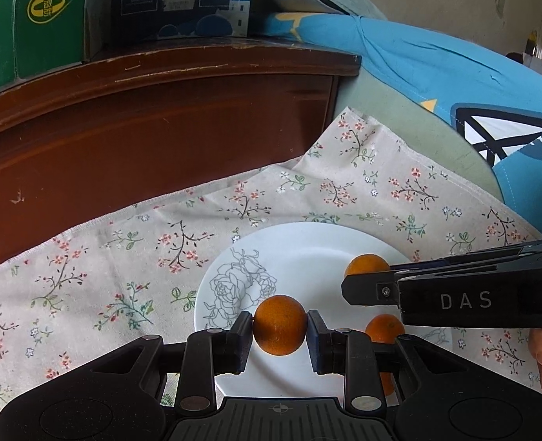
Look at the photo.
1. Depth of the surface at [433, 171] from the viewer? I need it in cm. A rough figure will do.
27
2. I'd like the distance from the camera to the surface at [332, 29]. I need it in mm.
343
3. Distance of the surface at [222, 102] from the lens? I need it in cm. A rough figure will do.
28
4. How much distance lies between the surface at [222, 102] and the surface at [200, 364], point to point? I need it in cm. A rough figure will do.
26
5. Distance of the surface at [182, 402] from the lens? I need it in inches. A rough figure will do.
2
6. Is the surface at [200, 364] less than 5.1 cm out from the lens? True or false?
False
